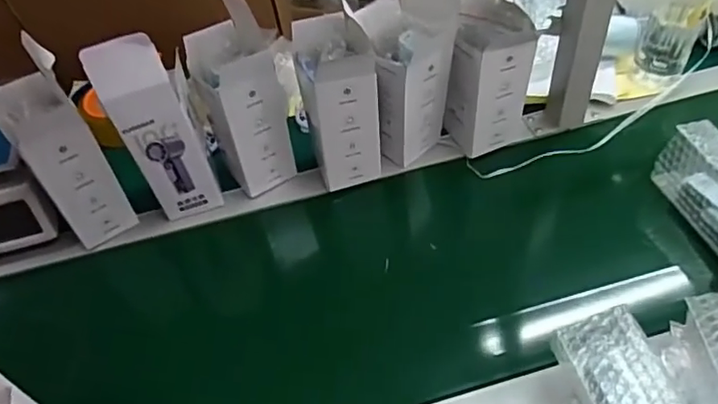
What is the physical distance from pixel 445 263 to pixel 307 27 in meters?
0.46

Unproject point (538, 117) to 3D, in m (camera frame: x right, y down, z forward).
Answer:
(0.243, -0.114, 0.787)

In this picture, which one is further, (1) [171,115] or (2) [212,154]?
(2) [212,154]

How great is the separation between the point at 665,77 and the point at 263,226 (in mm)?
601

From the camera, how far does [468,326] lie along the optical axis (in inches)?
40.48

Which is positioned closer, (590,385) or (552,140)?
(590,385)

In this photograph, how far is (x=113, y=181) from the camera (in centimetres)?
68.0

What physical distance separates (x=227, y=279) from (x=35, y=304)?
303mm

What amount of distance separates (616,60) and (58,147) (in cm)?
73.9

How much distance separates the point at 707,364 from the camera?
45.7cm

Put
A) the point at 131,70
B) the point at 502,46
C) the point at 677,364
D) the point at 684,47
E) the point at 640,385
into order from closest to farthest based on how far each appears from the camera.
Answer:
the point at 640,385 < the point at 677,364 < the point at 131,70 < the point at 502,46 < the point at 684,47

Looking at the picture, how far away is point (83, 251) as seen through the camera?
72.3cm

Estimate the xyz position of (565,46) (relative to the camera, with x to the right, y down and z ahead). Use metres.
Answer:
(0.246, -0.184, 0.699)

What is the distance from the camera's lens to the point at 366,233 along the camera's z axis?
837 millimetres

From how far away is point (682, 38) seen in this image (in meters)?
0.76

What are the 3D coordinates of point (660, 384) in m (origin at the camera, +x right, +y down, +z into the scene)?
(0.237, 0.143, 0.448)

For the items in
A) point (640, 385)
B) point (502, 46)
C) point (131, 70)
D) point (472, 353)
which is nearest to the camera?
point (640, 385)

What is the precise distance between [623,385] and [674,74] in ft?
1.68

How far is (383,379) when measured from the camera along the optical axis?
38.79 inches

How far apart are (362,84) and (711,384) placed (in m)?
0.43

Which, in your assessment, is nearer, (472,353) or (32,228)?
(32,228)

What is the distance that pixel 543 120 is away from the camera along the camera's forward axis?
0.78 m

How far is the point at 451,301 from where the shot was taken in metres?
0.98
